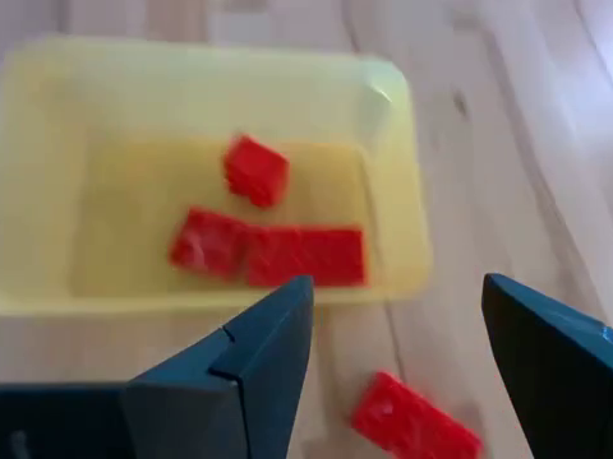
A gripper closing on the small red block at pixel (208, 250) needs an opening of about 3.5 centimeters.
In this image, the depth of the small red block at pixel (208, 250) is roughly 21.6 centimeters.
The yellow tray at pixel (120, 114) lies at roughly 23.3 centimeters from the camera.
